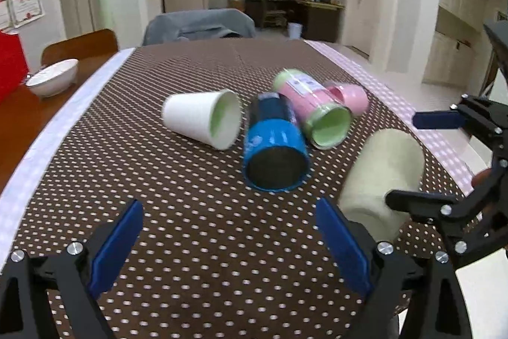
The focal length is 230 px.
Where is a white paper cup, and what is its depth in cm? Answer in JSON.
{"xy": [203, 119], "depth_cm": 25.2}
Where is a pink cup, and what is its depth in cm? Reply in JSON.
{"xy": [348, 97], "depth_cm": 29.8}
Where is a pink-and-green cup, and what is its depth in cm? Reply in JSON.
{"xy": [314, 111], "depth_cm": 26.4}
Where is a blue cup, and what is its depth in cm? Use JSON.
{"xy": [273, 147], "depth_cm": 20.3}
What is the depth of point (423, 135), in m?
0.30
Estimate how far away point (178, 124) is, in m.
0.28
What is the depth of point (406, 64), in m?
2.59
